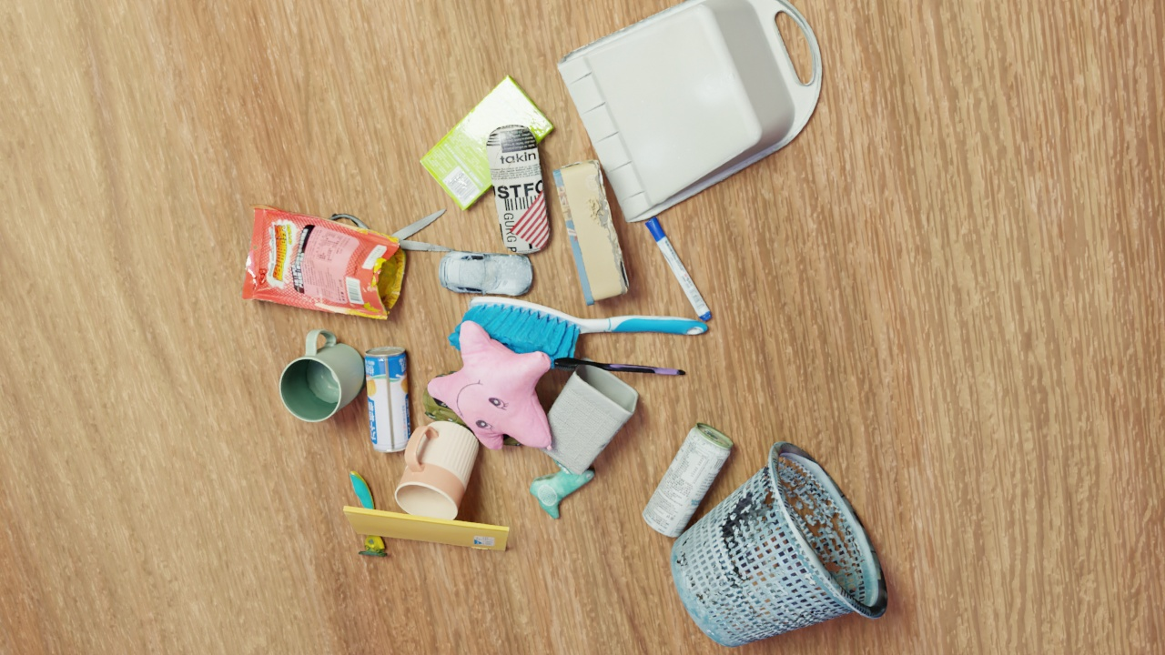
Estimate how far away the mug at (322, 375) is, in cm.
108.9
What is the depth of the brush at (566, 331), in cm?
105.6
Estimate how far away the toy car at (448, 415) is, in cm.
111.1
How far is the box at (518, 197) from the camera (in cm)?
102.6
